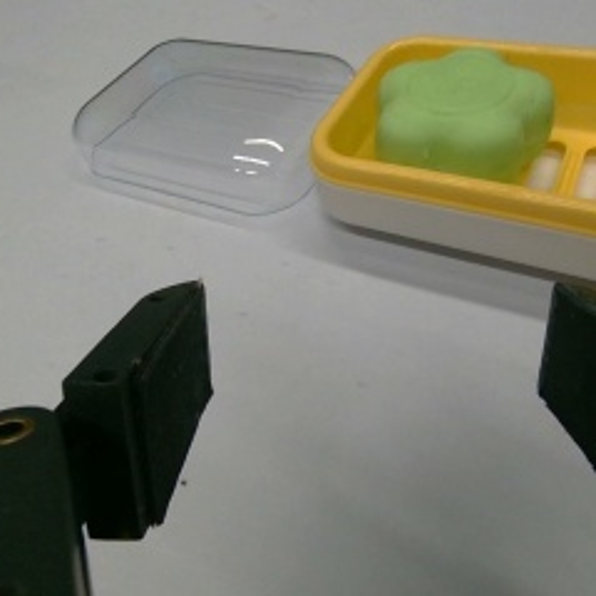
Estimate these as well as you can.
the green soap bar at (468, 105)_width - 6 centimetres
lens-to-green soap bar at (468, 105) distance - 18 centimetres
lens-to-lid at (192, 130) distance - 28 centimetres
